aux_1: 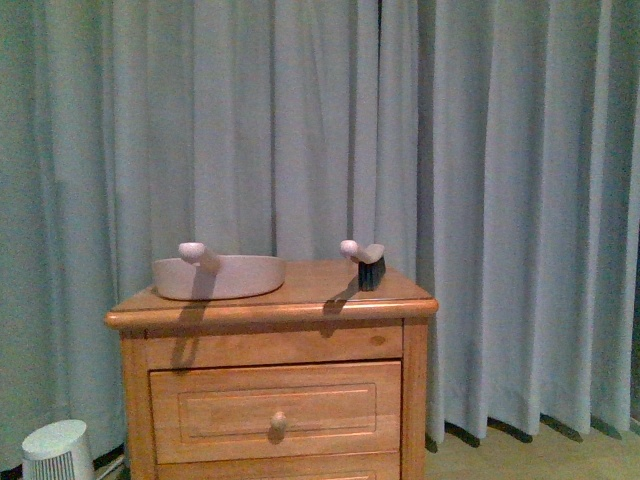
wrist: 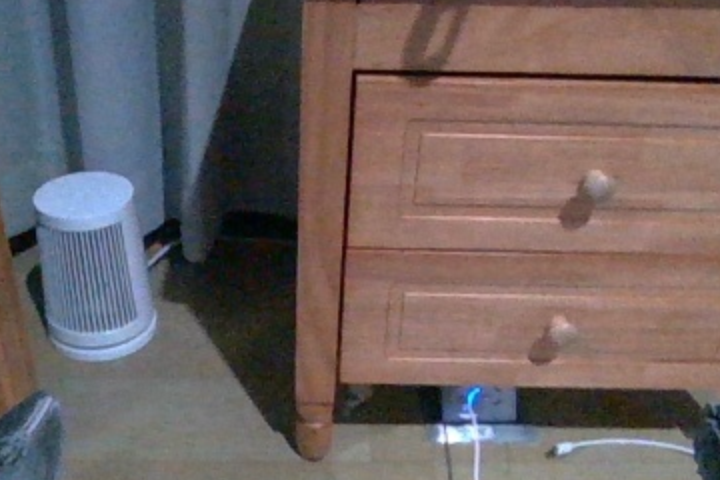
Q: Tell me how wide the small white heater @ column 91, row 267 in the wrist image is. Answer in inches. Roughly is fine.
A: About 5 in.
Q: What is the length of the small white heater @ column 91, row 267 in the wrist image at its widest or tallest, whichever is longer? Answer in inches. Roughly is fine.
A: About 9 in.
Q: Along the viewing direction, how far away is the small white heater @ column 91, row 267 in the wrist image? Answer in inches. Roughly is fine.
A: About 36 in.
